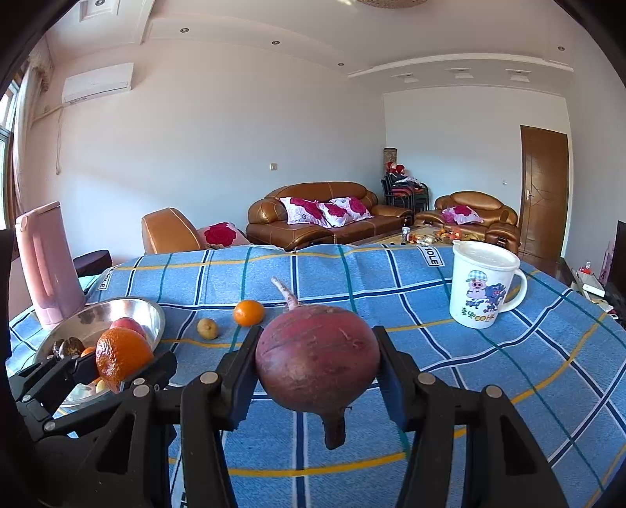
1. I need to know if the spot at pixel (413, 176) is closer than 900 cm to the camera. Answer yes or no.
Yes
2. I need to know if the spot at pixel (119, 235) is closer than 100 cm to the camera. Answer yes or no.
No
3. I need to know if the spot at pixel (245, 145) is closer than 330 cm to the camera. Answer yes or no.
Yes
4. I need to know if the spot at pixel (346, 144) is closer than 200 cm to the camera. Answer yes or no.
No
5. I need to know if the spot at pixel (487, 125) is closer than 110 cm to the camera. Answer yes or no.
No
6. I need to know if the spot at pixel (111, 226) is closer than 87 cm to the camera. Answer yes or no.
No
